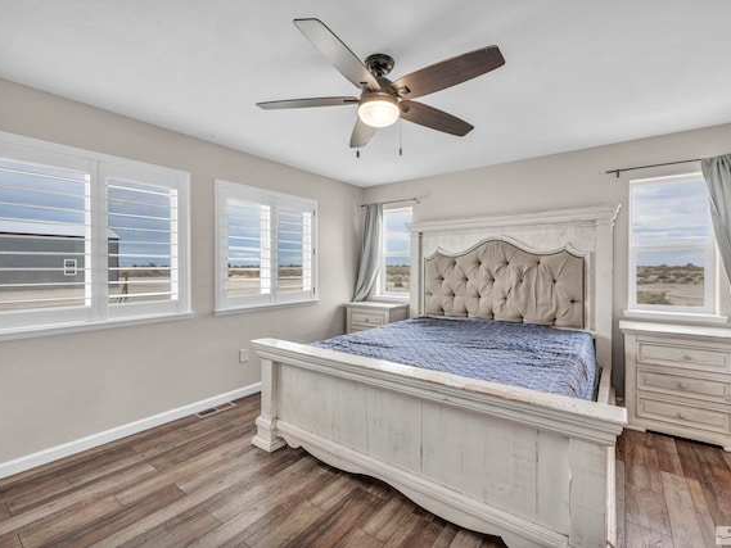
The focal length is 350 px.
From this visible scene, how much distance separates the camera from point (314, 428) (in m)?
2.22

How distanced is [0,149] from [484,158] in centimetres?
364

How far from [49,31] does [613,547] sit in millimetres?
3301

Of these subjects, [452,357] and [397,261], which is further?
[397,261]

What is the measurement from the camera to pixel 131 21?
1669 millimetres

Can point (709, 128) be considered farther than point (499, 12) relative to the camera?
Yes

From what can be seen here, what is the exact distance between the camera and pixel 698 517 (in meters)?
1.69

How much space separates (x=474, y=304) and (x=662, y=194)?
73.2 inches

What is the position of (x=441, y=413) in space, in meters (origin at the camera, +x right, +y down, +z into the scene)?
(0.37, 0.67, 1.69)

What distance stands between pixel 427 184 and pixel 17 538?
415cm

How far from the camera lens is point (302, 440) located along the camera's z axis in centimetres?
225

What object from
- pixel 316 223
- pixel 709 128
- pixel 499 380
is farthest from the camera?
pixel 316 223

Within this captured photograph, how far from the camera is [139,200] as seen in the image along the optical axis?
2789mm

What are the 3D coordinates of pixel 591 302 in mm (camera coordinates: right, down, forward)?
(2005, 250, 3040)

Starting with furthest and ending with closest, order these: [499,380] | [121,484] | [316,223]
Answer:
[316,223], [121,484], [499,380]

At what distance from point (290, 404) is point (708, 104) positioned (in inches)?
136

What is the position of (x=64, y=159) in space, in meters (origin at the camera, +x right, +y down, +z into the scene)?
(-1.98, -0.76, 2.45)

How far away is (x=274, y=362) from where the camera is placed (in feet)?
7.85

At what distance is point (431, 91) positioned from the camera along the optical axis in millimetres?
1677

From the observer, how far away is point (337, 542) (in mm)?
1615

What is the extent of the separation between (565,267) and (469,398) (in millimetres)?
2173

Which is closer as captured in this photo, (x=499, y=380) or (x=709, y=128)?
(x=499, y=380)

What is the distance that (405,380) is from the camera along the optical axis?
1.74 meters
